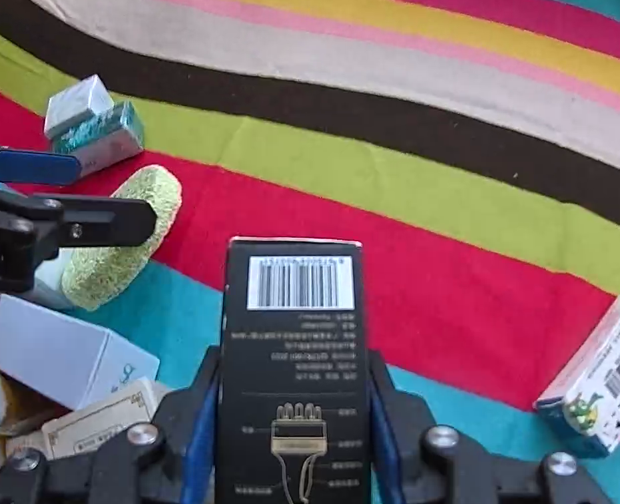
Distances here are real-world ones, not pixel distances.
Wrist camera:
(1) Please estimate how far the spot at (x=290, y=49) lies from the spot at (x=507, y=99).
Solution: Just about 160mm.
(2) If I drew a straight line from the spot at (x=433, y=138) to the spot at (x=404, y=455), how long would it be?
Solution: About 185mm, straight-line.
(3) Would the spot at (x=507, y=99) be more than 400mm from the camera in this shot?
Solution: Nope
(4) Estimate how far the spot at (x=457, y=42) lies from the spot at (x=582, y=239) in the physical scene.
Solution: Roughly 175mm in a straight line.
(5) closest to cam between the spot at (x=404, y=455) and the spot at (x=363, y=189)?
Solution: The spot at (x=404, y=455) sits closer.
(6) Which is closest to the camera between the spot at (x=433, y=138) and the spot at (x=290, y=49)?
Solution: The spot at (x=433, y=138), I think.
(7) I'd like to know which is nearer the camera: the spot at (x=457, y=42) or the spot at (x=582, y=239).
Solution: It's the spot at (x=582, y=239).
